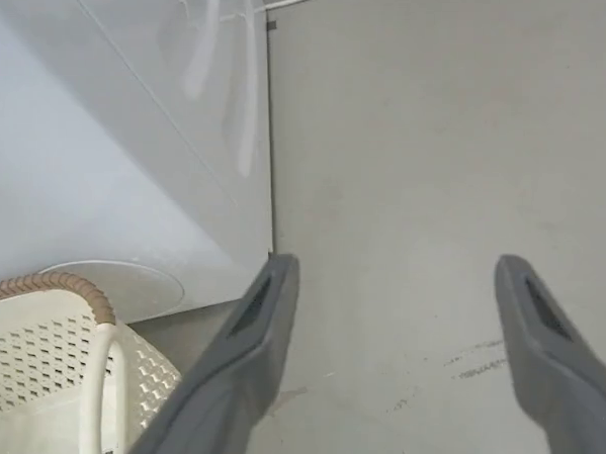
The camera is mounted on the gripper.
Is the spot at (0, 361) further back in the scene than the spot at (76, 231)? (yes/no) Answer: Yes.
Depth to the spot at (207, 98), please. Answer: 47.0 centimetres.
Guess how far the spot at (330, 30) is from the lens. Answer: 70.9 centimetres.
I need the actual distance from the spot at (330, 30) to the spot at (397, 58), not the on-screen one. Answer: 12.2 centimetres.
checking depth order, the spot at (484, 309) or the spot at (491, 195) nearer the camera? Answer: The spot at (484, 309).
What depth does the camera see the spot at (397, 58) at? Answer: 63.6 centimetres.
